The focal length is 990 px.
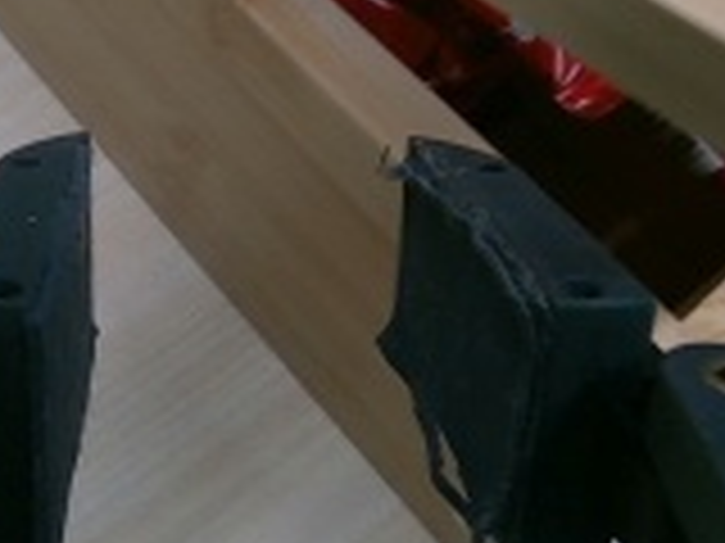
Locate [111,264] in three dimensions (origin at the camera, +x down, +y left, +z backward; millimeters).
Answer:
(-1, 51, -195)

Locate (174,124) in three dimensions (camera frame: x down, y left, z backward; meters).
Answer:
(-0.027, 0.034, -0.175)

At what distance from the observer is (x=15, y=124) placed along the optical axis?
0.20 metres

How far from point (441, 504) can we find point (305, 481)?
0.080 feet

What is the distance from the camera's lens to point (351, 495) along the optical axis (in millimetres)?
187

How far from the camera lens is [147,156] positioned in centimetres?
19.1

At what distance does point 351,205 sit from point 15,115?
9.7 cm

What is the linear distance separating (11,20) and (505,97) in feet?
0.37

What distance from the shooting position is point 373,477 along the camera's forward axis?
0.621 feet

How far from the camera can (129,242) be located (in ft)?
0.65

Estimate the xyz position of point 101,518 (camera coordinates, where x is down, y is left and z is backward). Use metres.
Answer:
(0.043, 0.046, -0.172)

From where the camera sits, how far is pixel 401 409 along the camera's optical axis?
0.17 m

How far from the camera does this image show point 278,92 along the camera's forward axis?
14.3cm

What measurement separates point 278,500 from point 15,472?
0.361ft

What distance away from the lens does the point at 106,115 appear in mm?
194

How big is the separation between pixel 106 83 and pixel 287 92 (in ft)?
0.20

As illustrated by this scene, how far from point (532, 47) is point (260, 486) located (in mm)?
90

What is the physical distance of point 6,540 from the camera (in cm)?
7.8
